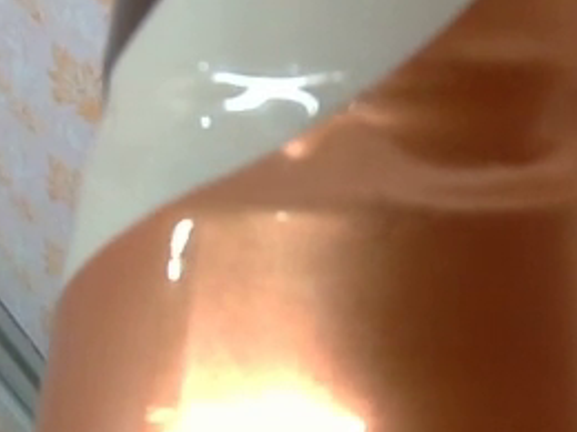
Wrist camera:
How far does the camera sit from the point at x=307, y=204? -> 5.5 cm
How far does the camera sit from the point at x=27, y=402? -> 78.6 cm
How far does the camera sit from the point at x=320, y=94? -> 5.7 cm
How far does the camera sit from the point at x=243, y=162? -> 5.8 cm
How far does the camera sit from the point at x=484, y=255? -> 5.2 cm
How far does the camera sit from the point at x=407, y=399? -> 5.0 cm
